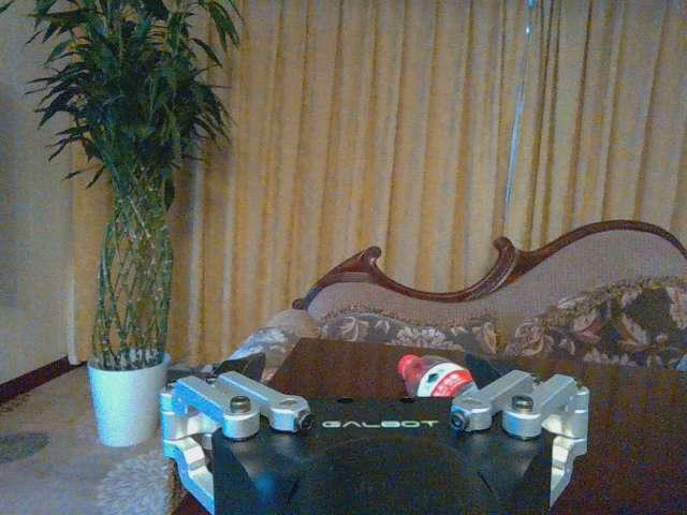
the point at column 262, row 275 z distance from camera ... 243.7 cm
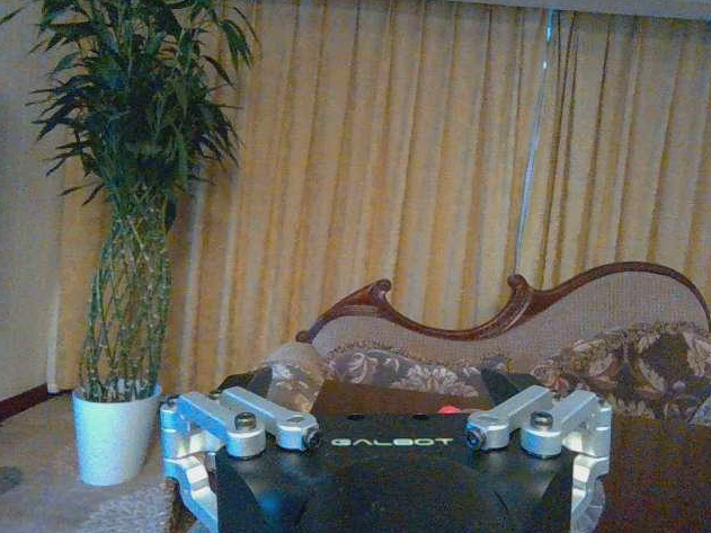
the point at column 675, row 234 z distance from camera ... 229.8 cm
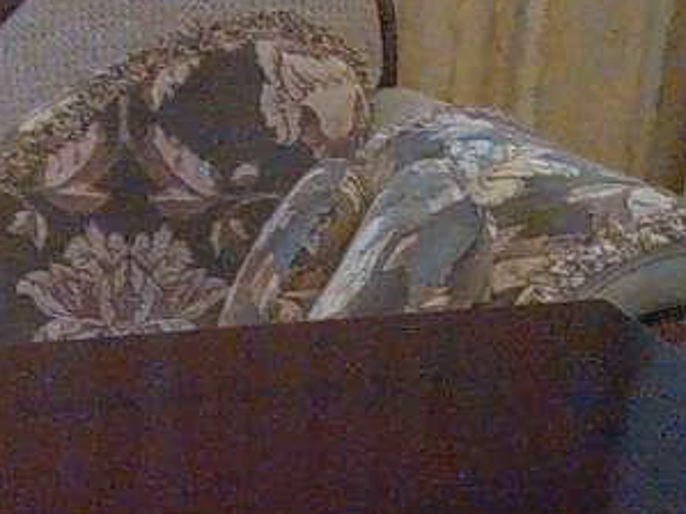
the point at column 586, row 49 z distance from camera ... 234.9 cm
